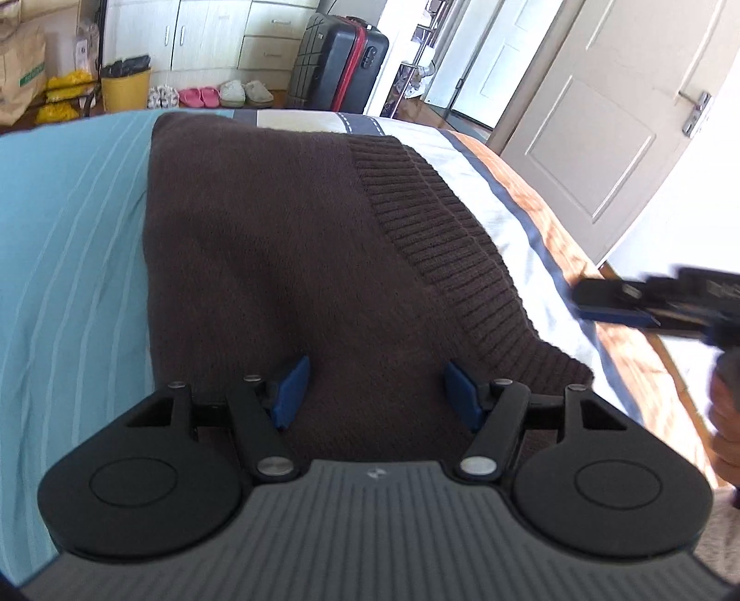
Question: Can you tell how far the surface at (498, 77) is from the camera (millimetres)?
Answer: 2099 mm

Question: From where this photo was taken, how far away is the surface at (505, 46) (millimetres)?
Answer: 1936 mm

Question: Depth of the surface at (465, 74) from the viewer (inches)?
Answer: 89.2 in

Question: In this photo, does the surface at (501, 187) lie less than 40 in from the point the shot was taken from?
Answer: Yes

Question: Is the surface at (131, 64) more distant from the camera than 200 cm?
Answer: No

